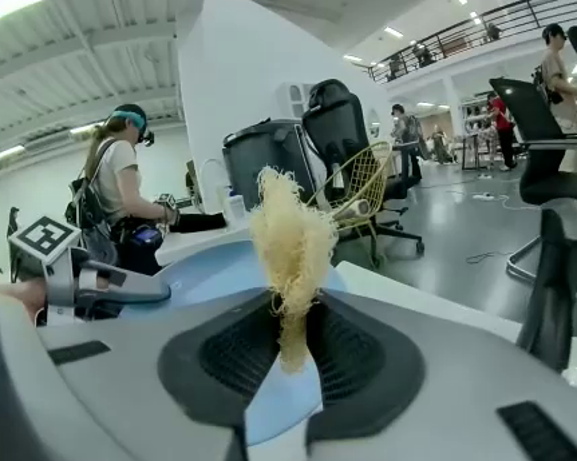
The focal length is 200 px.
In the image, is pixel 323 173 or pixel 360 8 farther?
pixel 360 8

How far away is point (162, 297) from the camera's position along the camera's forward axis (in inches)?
9.18

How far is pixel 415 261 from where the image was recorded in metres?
1.124

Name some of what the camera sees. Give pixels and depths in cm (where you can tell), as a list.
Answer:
- sponge (291, 229)
- plate (194, 265): 28.5 cm

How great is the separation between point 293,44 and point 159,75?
2.197m

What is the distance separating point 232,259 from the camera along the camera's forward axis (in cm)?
29.2

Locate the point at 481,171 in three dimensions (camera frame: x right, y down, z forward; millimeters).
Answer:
(3361, -864, 2559)

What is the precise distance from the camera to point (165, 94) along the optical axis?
2749 millimetres

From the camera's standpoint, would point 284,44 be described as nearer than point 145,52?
No

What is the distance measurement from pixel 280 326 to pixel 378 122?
172.37 inches

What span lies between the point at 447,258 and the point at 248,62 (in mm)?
2999

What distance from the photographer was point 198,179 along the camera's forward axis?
1523 mm

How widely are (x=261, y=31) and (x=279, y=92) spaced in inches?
40.93

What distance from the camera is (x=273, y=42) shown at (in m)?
2.142

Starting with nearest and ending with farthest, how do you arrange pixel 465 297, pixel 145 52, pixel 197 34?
pixel 465 297, pixel 197 34, pixel 145 52

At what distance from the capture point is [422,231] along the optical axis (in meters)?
1.433

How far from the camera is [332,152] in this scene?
118.9cm

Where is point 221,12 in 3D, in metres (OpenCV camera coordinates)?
(-0.991, -2.898, 1.705)
